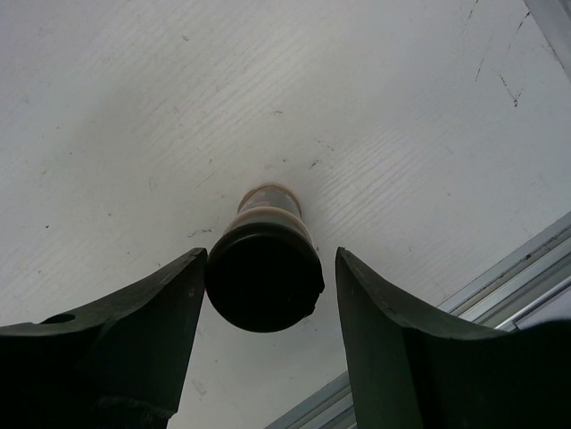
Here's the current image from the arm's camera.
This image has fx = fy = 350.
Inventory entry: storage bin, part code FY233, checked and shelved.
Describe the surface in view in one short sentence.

It is a pale, scuffed, flat surface with metal rails along one side.

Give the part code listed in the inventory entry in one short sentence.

The part code is FY233.

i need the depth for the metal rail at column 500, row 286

Looks like 23.5cm.

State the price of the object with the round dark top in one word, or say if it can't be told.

Unknown

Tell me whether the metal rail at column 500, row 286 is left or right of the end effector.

Right, judging by the image.

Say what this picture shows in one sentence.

Two dark gripper fingers are on either side of an object with a round black top, above a scuffed pale surface with metal rails at the lower right.

